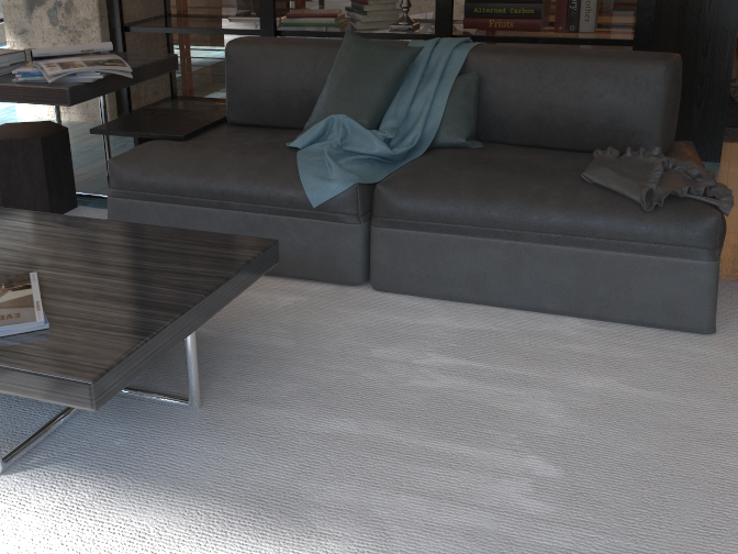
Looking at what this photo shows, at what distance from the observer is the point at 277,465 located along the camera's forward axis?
7.20 feet

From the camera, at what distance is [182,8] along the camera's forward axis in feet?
19.3

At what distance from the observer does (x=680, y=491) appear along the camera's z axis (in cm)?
212

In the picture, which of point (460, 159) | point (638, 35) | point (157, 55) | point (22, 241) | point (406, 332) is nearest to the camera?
point (22, 241)

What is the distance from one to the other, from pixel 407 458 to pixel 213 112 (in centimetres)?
211

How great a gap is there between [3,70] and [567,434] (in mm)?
2666

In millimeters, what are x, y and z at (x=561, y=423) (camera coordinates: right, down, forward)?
(460, 352, 2376)

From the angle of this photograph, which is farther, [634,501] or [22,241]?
[22,241]

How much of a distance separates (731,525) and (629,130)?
62.1 inches

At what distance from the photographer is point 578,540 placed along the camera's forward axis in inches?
77.1

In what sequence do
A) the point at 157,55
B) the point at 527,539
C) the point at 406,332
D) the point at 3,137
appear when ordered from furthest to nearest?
the point at 157,55 → the point at 3,137 → the point at 406,332 → the point at 527,539

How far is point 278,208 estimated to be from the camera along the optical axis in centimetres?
318

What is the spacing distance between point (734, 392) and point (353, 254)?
120 centimetres

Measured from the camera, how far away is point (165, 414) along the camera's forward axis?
2.39 metres

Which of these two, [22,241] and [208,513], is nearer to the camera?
[208,513]

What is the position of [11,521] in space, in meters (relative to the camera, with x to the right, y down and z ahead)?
(-0.75, 0.51, 1.99)

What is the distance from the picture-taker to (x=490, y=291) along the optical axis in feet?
9.87

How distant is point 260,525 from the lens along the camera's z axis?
6.53ft

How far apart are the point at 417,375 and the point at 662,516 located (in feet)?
2.53

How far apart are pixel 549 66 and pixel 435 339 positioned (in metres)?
1.08

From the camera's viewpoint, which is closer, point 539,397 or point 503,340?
point 539,397

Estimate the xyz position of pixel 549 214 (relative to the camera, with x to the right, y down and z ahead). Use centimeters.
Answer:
(52, -18, 289)

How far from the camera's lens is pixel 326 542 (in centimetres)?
194
